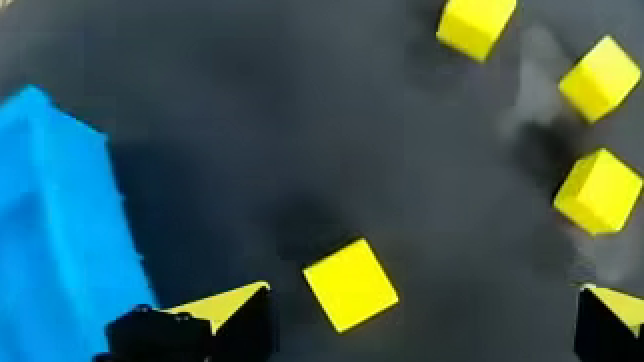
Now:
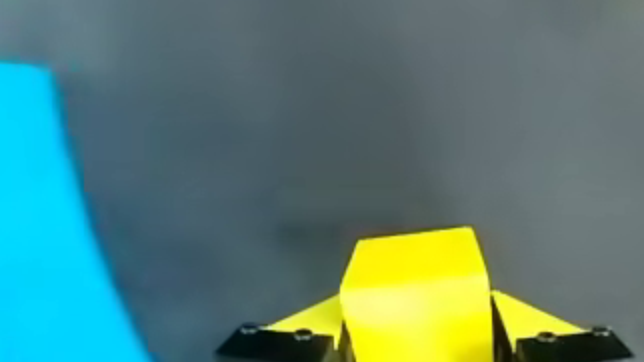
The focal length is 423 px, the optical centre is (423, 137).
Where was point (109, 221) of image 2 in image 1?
[159, 239]
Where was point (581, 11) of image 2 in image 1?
[437, 82]
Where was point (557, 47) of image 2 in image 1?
[426, 103]
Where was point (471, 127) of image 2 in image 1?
[386, 150]
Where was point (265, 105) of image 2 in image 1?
[270, 152]
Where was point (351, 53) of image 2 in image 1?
[317, 119]
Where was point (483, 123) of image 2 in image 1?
[392, 148]
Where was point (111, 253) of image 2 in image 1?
[159, 262]
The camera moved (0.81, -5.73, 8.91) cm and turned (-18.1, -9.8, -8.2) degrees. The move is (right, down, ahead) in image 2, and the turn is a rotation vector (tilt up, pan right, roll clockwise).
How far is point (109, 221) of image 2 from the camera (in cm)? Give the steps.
Match in image 1: (159, 239)
Lens distortion: too large to triangulate
Depth by eye ~ 11.8 cm
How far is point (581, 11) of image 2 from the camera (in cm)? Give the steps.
Match in image 1: (437, 82)
Lens distortion: too large to triangulate
Depth by eye ~ 11.3 cm
